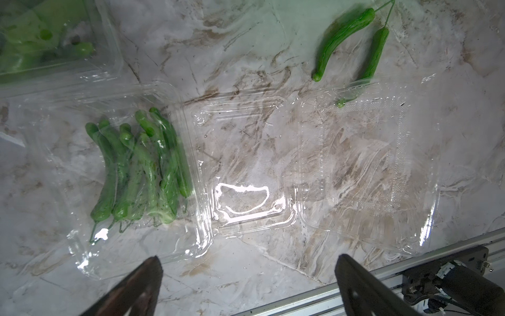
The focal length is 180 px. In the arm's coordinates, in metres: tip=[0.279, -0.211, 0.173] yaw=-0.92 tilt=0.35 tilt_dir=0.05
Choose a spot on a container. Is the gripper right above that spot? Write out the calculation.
Container: at (67, 156)
Spot straight below the gripper: (227, 179)
Gap right in the picture ≈ -0.187 m
Gap up in the picture ≈ 0.038 m
Picture right, in the arm's axes = (cos(yaw), sin(yaw)) = (cos(-0.92), sin(-0.92)) = (0.606, -0.796)
Picture up, in the arm's axes = (-sin(yaw), cos(yaw)) = (0.796, 0.606)
Move = gap right × picture right + gap up × picture up = -0.187 × (0.606, -0.796) + 0.038 × (0.796, 0.606) = (-0.083, 0.172) m
Goal = tip + move = (0.279, -0.211) + (-0.083, 0.172) = (0.196, -0.039) m
Length of the move = √((-0.083)² + 0.172²) = 0.191 m
Lined up (within 0.02 m)? 0.191 ≥ 0.02, so no
